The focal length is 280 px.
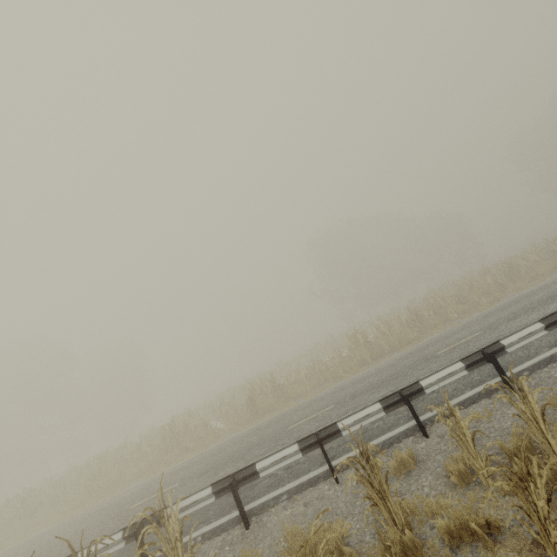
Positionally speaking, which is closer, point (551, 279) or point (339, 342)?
point (551, 279)

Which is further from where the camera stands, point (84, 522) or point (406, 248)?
point (406, 248)

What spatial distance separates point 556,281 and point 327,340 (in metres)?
21.5

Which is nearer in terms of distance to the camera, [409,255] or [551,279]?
[551,279]

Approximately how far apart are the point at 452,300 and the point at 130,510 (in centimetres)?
1846

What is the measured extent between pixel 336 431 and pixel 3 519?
22.6m

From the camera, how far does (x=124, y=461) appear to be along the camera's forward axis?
1591 centimetres

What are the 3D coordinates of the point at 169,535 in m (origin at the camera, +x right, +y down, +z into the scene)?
(-1.75, 4.12, 4.46)

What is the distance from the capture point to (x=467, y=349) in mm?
8828

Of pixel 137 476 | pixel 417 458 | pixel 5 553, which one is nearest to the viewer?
pixel 417 458

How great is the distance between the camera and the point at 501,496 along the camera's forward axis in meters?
3.56

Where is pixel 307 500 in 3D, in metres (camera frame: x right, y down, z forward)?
(0.57, 4.35, 5.45)

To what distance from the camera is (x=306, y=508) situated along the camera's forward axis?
523 cm

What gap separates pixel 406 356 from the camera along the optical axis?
463 inches

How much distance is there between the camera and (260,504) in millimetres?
5883

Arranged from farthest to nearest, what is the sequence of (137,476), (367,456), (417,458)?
(137,476)
(417,458)
(367,456)
